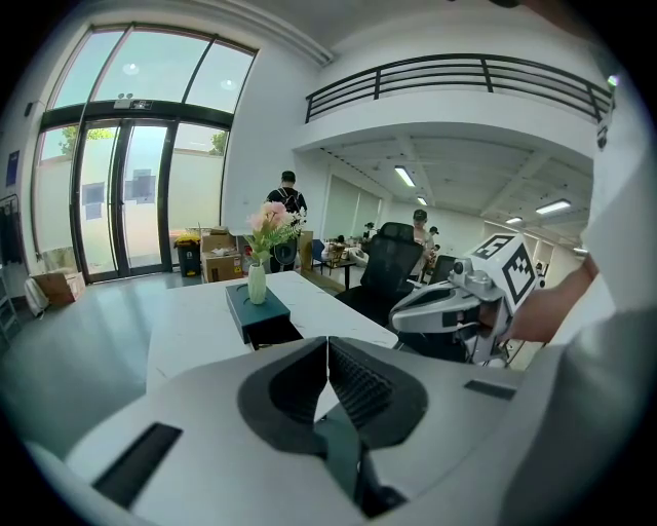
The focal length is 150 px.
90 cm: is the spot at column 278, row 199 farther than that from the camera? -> yes
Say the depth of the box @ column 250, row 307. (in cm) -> approximately 44 cm
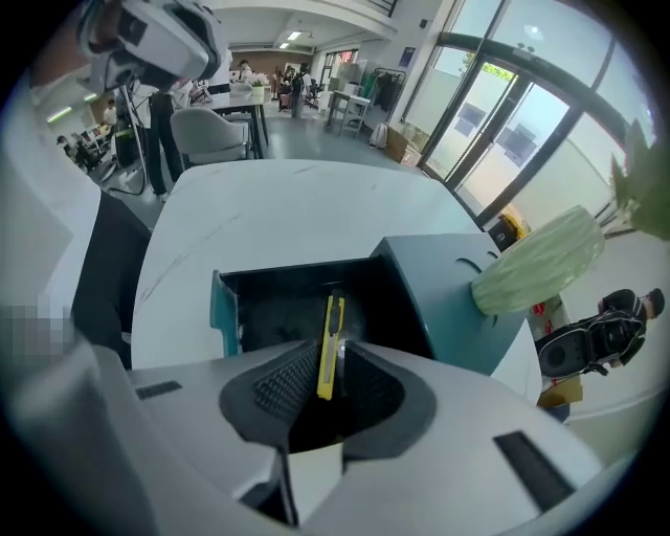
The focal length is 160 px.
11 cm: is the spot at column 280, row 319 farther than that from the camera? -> yes
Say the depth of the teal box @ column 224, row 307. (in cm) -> approximately 11 cm
